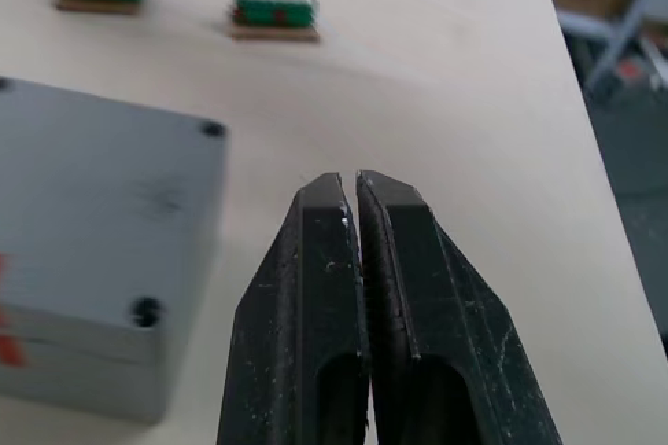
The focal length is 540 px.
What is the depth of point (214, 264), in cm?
19.2
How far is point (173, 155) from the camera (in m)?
0.155
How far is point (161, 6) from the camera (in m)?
0.309
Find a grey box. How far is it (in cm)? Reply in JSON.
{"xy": [33, 264], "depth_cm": 12.1}
